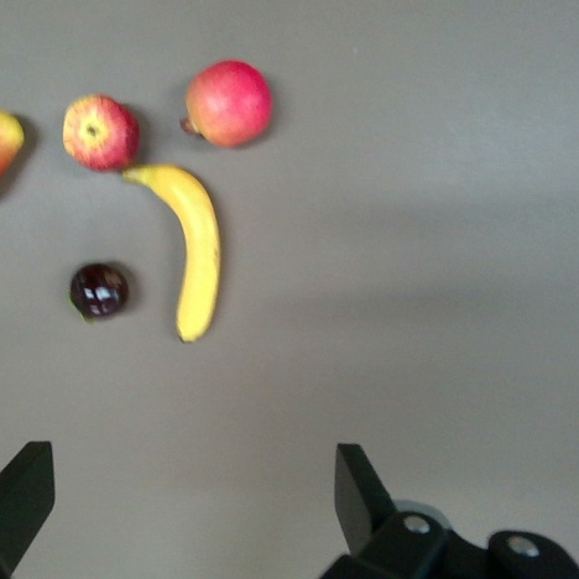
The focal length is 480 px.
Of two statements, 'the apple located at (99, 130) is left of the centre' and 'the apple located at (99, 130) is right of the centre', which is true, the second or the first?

the first

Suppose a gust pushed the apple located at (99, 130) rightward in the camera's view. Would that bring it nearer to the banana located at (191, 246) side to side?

yes

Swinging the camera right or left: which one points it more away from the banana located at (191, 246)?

right

